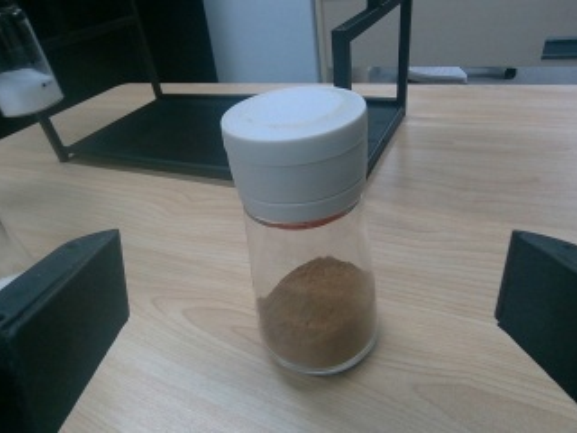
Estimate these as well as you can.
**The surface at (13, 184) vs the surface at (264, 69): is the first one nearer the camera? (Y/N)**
Y.

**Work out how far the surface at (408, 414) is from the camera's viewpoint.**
21.2 cm from the camera.

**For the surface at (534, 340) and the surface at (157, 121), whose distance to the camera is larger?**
the surface at (157, 121)

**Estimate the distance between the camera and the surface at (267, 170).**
I'd say 15.9 cm.

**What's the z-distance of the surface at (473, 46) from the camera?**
That's 152.3 cm.

